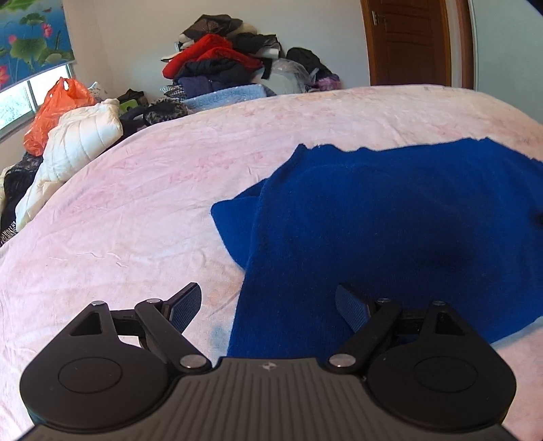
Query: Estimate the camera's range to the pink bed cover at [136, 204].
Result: 320 mm.
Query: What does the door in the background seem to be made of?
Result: Brown wood
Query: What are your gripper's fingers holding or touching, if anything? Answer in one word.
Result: Fabric
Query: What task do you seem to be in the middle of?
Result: I seem to be folding or laying out laundry on a bed.
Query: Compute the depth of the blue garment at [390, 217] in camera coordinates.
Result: 188 mm.
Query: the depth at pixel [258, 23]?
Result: 1736 mm.
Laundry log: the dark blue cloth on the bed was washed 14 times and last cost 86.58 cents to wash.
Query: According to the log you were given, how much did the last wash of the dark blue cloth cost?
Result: 86.58 cents
